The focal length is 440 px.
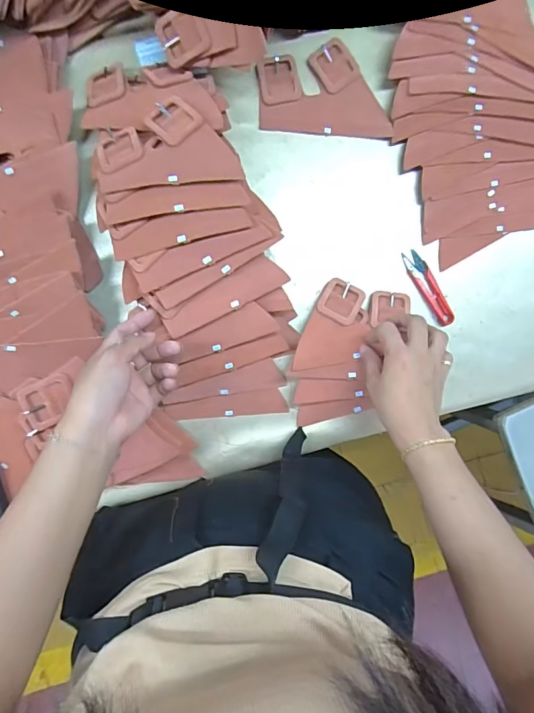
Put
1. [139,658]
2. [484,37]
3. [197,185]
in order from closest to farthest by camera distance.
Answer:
[139,658]
[197,185]
[484,37]

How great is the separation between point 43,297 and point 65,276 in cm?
3.4

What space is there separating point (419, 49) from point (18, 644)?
0.658 m

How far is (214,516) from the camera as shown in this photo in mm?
373

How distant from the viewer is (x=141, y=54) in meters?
0.495

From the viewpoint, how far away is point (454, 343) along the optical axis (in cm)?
54.2

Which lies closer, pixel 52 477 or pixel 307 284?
pixel 52 477

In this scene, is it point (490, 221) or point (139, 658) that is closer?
point (139, 658)

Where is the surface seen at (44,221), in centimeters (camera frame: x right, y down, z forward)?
(-23.8, -14.5, 46.7)

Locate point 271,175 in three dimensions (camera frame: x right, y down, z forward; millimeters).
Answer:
(5, -214, 516)

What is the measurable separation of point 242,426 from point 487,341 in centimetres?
32.4

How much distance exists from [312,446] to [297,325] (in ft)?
0.487

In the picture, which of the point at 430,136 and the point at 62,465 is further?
the point at 430,136

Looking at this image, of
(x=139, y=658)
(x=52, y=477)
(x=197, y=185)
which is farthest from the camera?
(x=197, y=185)

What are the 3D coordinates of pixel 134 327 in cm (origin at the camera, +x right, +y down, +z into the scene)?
(-13.6, -2.9, 44.7)

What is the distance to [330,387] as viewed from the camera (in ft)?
1.704

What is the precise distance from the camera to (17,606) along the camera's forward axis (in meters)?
0.287

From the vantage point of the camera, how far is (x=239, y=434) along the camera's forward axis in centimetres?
53.3

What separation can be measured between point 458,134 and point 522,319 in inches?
9.36

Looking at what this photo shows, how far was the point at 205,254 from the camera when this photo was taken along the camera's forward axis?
17.68 inches

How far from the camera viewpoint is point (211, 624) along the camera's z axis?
0.281m

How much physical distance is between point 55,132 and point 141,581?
0.455 meters

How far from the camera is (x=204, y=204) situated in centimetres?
43.9
